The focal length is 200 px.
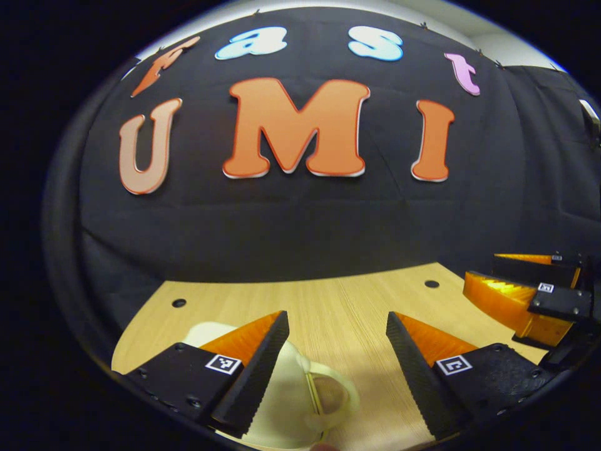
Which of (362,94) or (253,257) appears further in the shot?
(253,257)

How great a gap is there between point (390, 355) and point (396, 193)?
520 millimetres

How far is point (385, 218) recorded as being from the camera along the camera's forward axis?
1.991 feet

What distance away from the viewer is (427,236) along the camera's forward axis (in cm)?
64.1

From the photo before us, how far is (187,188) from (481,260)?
52.50 inches

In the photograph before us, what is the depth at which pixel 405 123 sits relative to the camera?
470 mm

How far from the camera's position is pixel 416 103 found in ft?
1.436

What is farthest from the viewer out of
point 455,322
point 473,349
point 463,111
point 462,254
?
point 462,254

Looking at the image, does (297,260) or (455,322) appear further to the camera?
(297,260)

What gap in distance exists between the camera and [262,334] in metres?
0.107

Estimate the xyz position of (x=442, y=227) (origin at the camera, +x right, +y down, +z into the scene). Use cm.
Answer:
(53.6, 0.7, 62.6)

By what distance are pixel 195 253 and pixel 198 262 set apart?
4.1 cm

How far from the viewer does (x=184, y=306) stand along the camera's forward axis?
524 mm

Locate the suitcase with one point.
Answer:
(295, 394)

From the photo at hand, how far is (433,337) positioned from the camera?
7.9 centimetres

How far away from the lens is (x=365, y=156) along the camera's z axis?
1.718 ft

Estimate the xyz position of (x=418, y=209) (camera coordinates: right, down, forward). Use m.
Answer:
(0.398, -0.065, 0.595)

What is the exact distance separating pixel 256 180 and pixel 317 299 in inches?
17.09

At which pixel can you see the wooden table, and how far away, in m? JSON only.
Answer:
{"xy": [340, 313], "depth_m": 0.488}
